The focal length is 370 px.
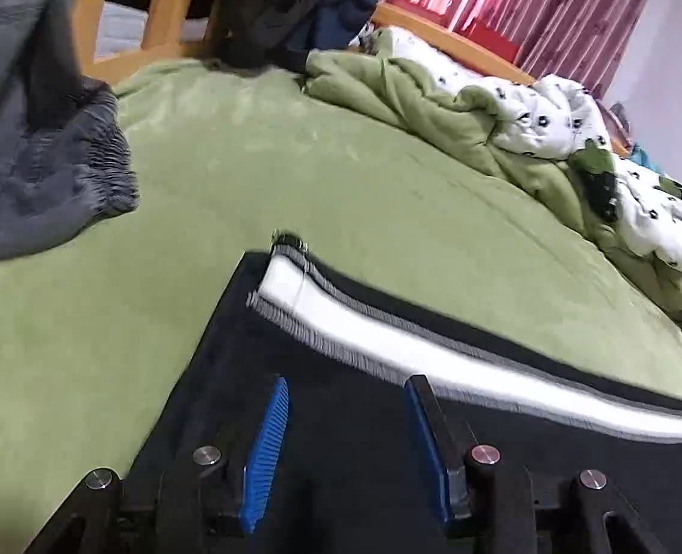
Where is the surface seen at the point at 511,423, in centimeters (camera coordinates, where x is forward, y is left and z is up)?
(22.7, -12.0, -10.2)

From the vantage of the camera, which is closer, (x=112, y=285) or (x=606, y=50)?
(x=112, y=285)

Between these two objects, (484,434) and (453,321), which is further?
(453,321)

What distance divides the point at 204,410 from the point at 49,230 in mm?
171

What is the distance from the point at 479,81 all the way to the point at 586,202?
14.23 inches

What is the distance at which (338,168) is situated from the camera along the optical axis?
447 mm

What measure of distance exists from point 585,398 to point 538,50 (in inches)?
94.09

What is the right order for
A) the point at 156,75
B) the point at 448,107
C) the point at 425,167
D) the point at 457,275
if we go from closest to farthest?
the point at 457,275
the point at 156,75
the point at 425,167
the point at 448,107

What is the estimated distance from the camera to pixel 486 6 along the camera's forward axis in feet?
5.452

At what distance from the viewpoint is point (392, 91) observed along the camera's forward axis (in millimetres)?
670

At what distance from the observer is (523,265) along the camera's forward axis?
452 millimetres

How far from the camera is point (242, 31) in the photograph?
1.856 ft

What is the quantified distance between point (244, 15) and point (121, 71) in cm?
26.3

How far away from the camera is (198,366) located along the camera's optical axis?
168mm

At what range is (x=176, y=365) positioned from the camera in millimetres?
182

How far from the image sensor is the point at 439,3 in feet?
5.564

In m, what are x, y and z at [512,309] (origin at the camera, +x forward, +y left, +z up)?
(0.355, -0.177, -0.032)

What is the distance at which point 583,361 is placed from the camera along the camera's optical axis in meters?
0.337

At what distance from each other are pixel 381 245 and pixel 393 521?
0.245 m

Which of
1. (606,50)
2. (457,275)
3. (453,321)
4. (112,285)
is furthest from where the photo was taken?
(606,50)

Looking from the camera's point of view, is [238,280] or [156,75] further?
[156,75]

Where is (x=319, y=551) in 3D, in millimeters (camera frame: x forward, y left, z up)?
(133, 10, -122)

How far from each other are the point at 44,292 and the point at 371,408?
0.682ft
